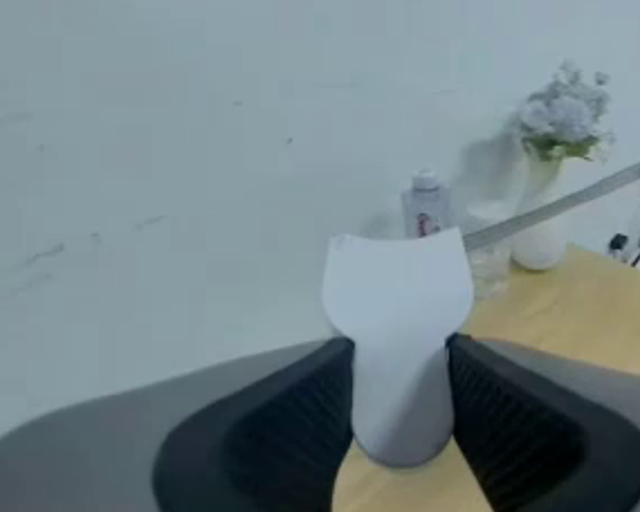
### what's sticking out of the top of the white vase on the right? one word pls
flowers

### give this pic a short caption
gripper holding a white object near a wooden table

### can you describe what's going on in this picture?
a gripper with dark ribbed fingers is holding a smooth white object with a curved top edge, and a thin grey strip runs from near it off to the right. behind it there's a light wooden surface with a clear bottle and a vase of pale flowers, up against a scuffed pale wall.

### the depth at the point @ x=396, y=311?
0.122 m

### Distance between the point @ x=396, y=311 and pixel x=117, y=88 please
0.315 m

